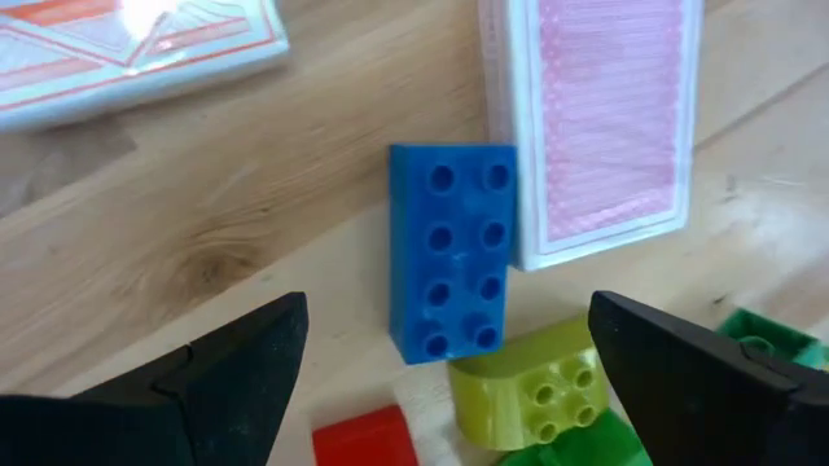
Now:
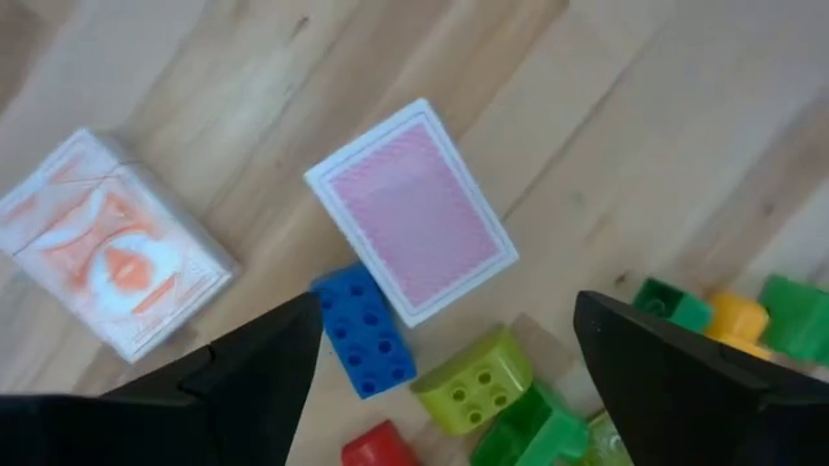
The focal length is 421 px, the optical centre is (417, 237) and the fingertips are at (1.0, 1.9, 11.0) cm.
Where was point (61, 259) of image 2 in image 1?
out of view
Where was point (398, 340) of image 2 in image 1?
[504, 286]
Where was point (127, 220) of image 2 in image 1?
out of view
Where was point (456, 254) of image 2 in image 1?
[629, 188]
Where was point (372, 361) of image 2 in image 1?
[461, 306]
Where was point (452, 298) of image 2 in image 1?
[598, 248]
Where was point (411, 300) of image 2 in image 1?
[549, 231]
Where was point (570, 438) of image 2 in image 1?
out of view
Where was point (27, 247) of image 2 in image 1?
out of view
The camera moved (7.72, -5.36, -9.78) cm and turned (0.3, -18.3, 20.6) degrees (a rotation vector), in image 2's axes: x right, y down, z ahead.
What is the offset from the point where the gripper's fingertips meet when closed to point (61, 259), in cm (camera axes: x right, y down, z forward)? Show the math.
In image 1: out of view, so can't triangulate
Estimated depth: about 19.0 cm
Right of the camera: about -16.3 cm
Down from the camera: about 1.0 cm
From the fingertips = (right, down, depth) - fingertips = (-16.3, 1.0, 19.0) - (1.0, 1.9, 11.0) = (-17.3, -0.9, 8.0) cm
Between the fingers? no
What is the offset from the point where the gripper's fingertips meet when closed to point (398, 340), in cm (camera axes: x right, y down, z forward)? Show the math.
In image 1: (504, 286)
Lens distortion: small
Without the rotation = (504, 286) rotated by (-0.3, 18.3, -20.6) degrees = (671, 230)
Disparity in x = 671 - 398 = 273 px
Pixels from centre = 671 - 417 = 254 px
Depth = (focal length * move right - pixels from centre * move ahead) / disparity = (421 * 7.72 - 254 * (-9.78)) / 273 = (3250.12 - (-2484.12)) / 273 = 5734.24 / 273 = 21.0 cm
Right of the camera = (x - centre x) * depth / focal length = (398 - 417) * 21.0 / 421 = -0.9 cm
Down from the camera = (y - centre y) * depth / focal length = (340 - 237) * 21.0 / 421 = 5.1 cm
From the fingertips = (right, down, depth) - fingertips = (-0.9, 5.1, 21.0) - (1.0, 1.9, 11.0) = (-1.9, 3.2, 10.0) cm
Between the fingers? no
